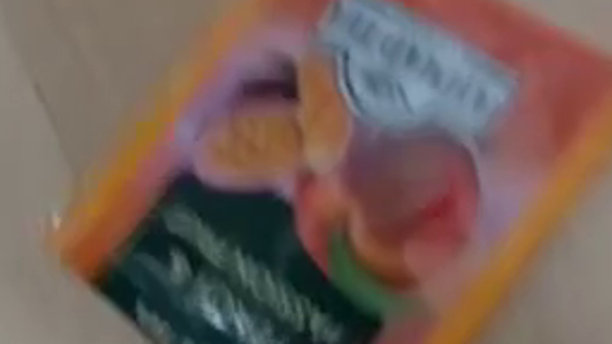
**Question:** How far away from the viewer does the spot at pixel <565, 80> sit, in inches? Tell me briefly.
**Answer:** Measured from the camera, the spot at pixel <565, 80> is 5 inches away.

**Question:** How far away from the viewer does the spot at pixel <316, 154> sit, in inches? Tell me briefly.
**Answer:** Measured from the camera, the spot at pixel <316, 154> is 5 inches away.

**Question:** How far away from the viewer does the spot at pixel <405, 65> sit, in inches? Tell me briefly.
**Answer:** Measured from the camera, the spot at pixel <405, 65> is 5 inches away.

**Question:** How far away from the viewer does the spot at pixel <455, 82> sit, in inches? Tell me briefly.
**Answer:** Measured from the camera, the spot at pixel <455, 82> is 5 inches away.

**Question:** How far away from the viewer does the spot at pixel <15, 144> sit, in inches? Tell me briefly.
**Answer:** Measured from the camera, the spot at pixel <15, 144> is 6 inches away.

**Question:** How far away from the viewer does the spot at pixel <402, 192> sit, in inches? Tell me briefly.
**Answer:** Measured from the camera, the spot at pixel <402, 192> is 5 inches away.

